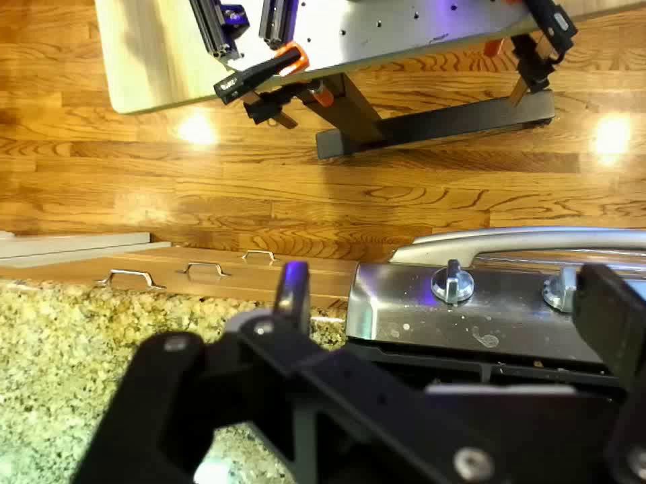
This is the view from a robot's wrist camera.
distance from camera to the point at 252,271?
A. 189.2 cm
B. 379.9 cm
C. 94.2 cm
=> C
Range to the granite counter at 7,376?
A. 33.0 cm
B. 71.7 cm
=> B
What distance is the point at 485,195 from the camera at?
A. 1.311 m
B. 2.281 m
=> A
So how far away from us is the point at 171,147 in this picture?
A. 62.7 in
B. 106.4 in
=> A
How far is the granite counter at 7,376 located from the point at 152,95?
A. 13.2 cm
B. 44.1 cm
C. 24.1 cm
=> B
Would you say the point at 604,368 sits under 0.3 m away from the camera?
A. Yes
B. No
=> B
